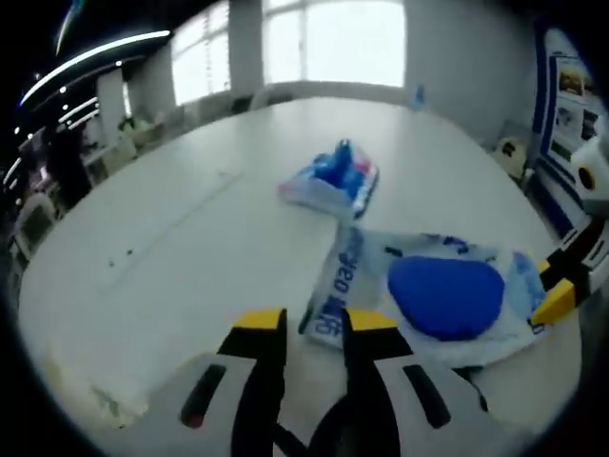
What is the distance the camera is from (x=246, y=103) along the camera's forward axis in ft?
6.09

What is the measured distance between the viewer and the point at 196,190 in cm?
27.0

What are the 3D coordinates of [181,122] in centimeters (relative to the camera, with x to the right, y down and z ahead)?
(-149.7, -114.7, 172.5)

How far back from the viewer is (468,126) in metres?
1.49

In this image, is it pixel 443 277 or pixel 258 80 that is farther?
pixel 258 80

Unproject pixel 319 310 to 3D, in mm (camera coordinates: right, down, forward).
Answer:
(4, 54, 117)

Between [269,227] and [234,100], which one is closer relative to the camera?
[269,227]

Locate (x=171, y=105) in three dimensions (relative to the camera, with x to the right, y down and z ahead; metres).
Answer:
(-2.941, -2.458, 2.892)

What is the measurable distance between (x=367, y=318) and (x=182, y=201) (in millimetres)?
281

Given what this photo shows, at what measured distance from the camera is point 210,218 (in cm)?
21.6

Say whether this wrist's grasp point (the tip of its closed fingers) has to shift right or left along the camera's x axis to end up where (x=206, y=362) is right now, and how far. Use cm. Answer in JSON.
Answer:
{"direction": "left", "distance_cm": 3.9}

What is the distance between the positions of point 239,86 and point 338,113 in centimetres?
241.7

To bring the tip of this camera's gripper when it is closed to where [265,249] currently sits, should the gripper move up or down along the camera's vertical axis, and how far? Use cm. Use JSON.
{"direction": "up", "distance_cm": 2.7}

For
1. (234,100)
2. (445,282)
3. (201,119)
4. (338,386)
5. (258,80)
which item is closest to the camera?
(338,386)

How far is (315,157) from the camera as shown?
0.34 m

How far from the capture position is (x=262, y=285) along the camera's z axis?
14.9 cm

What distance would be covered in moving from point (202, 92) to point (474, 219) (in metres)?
3.86

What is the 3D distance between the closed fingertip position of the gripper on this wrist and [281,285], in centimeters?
3.3

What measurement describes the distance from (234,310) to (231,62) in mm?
3248

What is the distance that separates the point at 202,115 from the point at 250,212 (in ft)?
7.02

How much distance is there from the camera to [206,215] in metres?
0.22

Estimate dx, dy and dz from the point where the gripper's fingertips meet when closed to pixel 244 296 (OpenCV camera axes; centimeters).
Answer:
(-5.0, 0.5, 1.6)

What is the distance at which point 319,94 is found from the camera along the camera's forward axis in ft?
6.66

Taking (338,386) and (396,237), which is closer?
(338,386)

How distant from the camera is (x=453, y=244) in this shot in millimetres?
162

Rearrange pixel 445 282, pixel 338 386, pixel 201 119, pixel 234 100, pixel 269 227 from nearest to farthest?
pixel 338 386 → pixel 445 282 → pixel 269 227 → pixel 201 119 → pixel 234 100

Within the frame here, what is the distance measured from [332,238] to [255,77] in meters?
2.86
